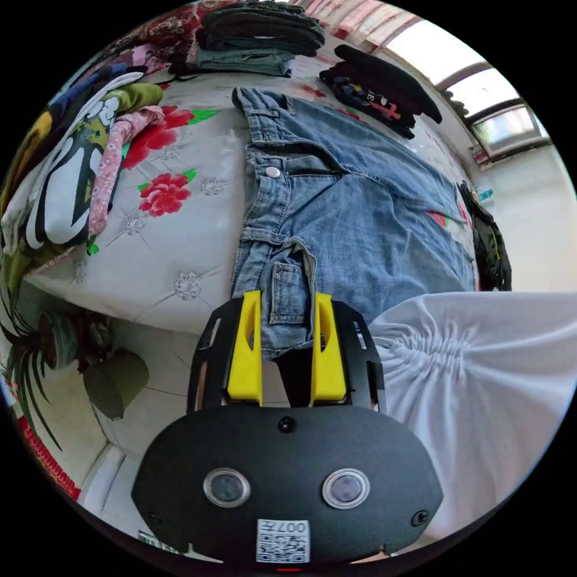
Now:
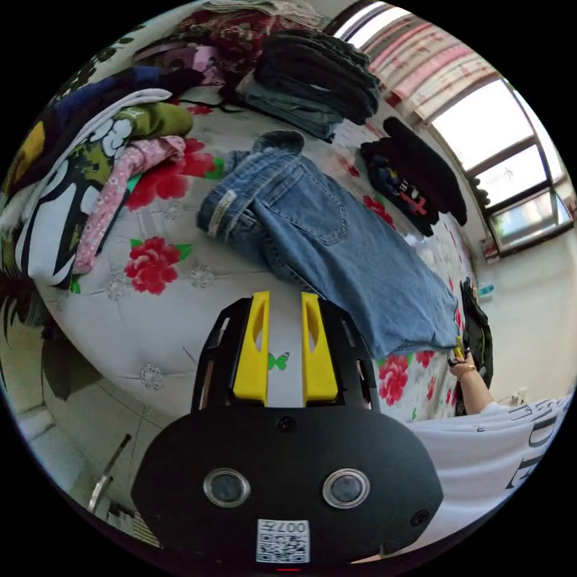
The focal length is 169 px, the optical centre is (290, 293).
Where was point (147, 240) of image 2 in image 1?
[154, 179]
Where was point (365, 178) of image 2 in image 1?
[332, 97]
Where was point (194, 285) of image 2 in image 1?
[207, 194]
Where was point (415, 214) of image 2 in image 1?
[390, 119]
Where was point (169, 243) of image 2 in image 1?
[175, 174]
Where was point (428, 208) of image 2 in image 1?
[401, 112]
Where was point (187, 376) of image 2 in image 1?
[221, 270]
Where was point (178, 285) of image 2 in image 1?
[193, 199]
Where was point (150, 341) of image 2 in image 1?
[178, 251]
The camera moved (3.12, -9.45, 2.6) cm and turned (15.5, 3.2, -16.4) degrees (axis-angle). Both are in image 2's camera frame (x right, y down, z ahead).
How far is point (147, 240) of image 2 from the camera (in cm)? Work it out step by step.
Same point in image 1: (154, 179)
Lens distortion: too large to triangulate
Depth by eye ≈ 16.9 cm
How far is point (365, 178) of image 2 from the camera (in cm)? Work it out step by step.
Same point in image 1: (332, 97)
Lens distortion: too large to triangulate
Depth by eye ≈ 42.5 cm
